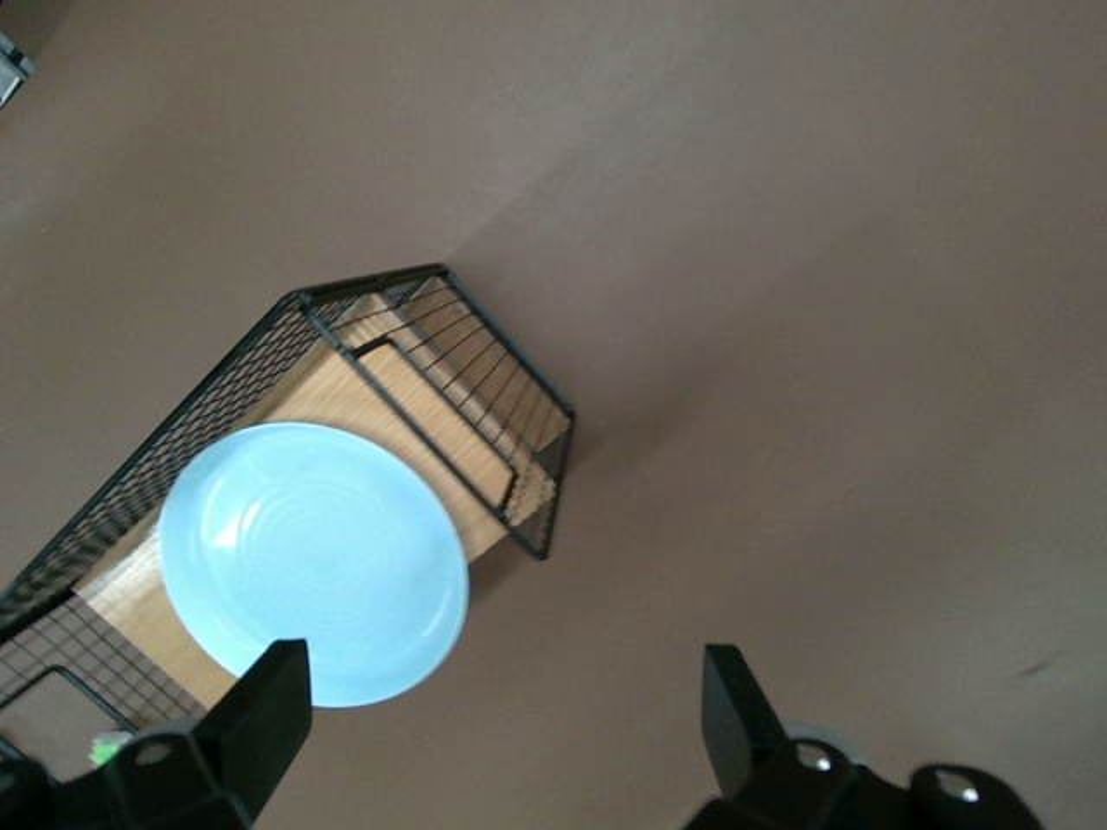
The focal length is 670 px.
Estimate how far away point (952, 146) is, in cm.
46.0
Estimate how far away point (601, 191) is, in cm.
48.9
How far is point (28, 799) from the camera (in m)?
0.10
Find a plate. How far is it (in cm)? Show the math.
Position in the image: (298, 531)
Edge pixels: (163, 507), (464, 616)
Apparent size = sqrt((464 - 163)^2 + (616 - 507)^2) = 320 px
Real size: about 17.4 cm
Depth = focal length * real size / apparent size = 670 * 17.4 / 320 = 36.4 cm
